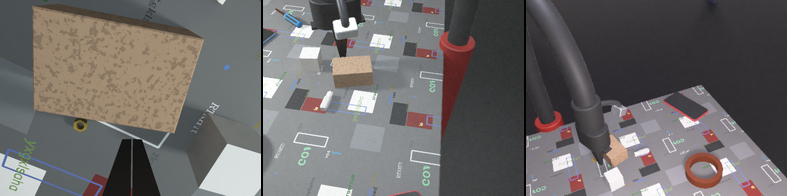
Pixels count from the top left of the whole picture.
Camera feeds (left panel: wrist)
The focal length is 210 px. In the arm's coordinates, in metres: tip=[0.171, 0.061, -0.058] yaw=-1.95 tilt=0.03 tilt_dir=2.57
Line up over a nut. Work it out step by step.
Nut: pixel (79, 127)
Going straight down, the gripper lands at: (132, 127)
Gap right in the image: about -0.041 m
Gap up in the image: about 0.001 m
Image right, in the arm's axes = (cos(yaw), sin(yaw)) = (cos(-1.95), sin(-1.95)) = (-0.370, -0.929)
Image up, in the arm's axes = (-sin(yaw), cos(yaw)) = (0.929, -0.370)
Move = gap right * image right + gap up * image up = -0.041 * (-0.370, -0.929) + 0.001 * (0.929, -0.370) = (0.016, 0.038) m
Goal = tip + move = (0.171, 0.061) + (0.016, 0.038) = (0.187, 0.099) m
Length of the move = sqrt(0.016^2 + 0.038^2) = 0.041 m
Lined up before the move (within 0.02 m)? 0.041 >= 0.02, so no
